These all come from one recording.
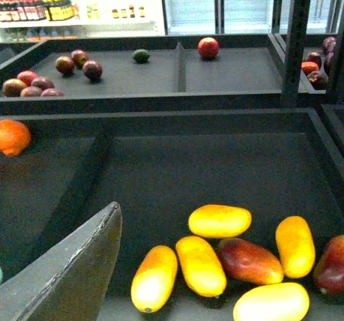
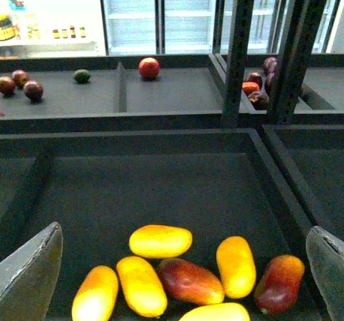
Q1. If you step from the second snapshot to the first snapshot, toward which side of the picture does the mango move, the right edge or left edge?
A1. Right edge.

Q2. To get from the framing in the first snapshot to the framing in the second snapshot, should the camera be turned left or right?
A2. Right.

